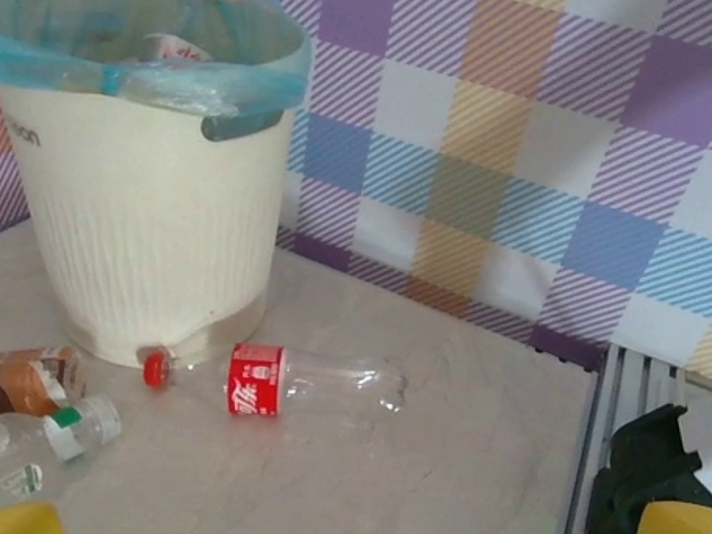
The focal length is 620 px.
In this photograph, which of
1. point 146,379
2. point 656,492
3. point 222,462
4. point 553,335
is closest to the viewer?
point 656,492

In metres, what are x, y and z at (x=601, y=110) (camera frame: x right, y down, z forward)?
(0.252, -0.160, 0.642)

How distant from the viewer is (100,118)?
0.410 metres

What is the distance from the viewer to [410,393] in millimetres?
623

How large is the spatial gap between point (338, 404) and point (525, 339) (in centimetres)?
31.6

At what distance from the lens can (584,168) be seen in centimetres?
67.5

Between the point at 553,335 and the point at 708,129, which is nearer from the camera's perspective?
the point at 708,129

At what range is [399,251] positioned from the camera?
0.823m

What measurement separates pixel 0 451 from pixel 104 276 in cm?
15.5

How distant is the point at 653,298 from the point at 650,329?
4.2 centimetres

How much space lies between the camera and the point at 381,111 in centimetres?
74.6

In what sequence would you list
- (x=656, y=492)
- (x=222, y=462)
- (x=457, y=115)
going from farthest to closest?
(x=457, y=115)
(x=222, y=462)
(x=656, y=492)

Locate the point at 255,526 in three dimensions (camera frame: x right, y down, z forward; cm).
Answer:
(-7.9, 20.5, 47.0)

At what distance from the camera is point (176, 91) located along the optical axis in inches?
15.64

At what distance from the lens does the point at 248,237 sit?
550 millimetres

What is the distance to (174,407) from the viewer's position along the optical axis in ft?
1.832

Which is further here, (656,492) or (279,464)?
(279,464)

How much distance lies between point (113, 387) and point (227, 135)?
269 mm

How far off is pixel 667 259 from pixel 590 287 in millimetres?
89

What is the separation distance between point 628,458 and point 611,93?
0.377 metres

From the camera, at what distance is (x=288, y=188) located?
853 mm

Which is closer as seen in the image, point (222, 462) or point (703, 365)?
point (222, 462)

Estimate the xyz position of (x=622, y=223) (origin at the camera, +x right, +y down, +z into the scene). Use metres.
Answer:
(0.293, -0.048, 0.683)
